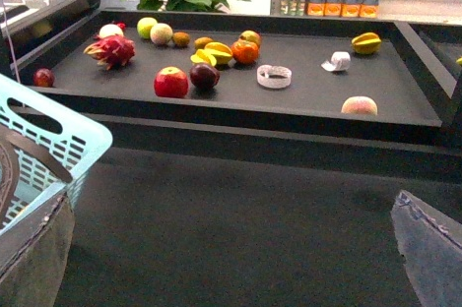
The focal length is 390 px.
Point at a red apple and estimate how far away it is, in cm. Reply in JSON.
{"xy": [169, 82], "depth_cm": 105.5}
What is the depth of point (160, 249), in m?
0.65
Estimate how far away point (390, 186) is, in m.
0.76
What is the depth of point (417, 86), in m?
1.12
